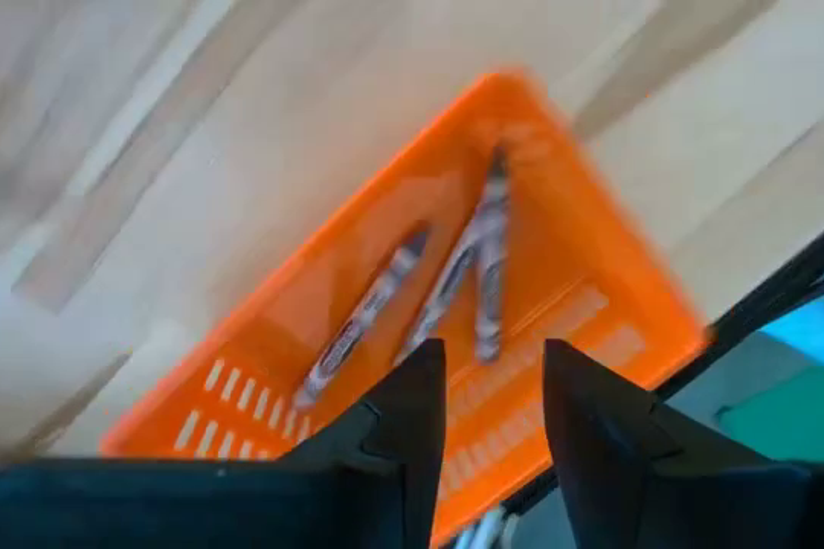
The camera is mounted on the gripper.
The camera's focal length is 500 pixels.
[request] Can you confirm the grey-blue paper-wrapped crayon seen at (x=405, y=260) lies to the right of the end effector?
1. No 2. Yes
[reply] 1. No
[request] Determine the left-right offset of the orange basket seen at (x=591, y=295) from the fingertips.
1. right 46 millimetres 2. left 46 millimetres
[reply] 1. right 46 millimetres
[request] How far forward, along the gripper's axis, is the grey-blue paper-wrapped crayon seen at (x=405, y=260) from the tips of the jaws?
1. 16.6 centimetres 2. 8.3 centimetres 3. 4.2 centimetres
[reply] 2. 8.3 centimetres
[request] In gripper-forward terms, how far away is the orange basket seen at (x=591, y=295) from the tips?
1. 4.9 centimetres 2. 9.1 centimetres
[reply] 2. 9.1 centimetres
